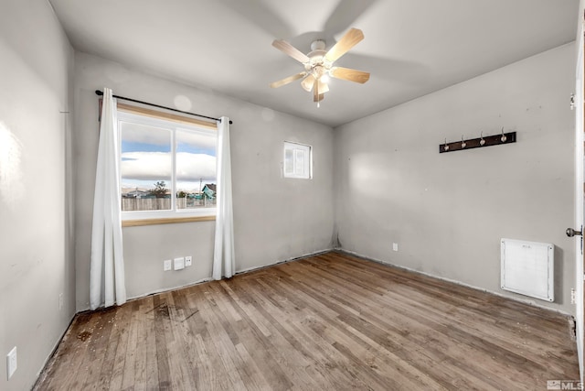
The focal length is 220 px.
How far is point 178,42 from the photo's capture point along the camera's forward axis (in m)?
2.08

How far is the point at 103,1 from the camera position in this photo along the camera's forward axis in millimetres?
1634

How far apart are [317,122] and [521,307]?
391 cm

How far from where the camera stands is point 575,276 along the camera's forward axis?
205 cm

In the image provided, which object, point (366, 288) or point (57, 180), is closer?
point (57, 180)

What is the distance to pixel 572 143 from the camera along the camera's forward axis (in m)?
2.14

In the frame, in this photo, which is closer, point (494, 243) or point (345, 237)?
point (494, 243)

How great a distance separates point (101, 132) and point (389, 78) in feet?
11.1

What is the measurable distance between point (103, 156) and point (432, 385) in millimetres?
3410

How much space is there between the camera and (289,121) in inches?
157

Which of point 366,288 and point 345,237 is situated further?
point 345,237

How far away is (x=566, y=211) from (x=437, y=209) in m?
1.16

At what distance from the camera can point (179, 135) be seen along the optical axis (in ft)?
9.45

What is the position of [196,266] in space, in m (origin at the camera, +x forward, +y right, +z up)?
(2.96, -1.32, -0.96)

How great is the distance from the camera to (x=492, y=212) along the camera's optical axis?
2637 mm

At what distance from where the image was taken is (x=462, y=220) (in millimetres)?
2885

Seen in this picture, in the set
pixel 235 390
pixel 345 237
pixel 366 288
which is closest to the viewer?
pixel 235 390

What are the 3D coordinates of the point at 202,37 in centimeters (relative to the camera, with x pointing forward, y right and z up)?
(200, -83, 146)

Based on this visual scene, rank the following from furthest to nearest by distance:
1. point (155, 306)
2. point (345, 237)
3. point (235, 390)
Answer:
point (345, 237) > point (155, 306) > point (235, 390)

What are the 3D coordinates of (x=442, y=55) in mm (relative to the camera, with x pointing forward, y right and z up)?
(2301, 1594, 1482)

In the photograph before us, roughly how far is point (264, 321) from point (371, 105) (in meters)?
3.47

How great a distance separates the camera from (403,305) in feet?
7.81

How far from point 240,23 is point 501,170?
10.6 feet
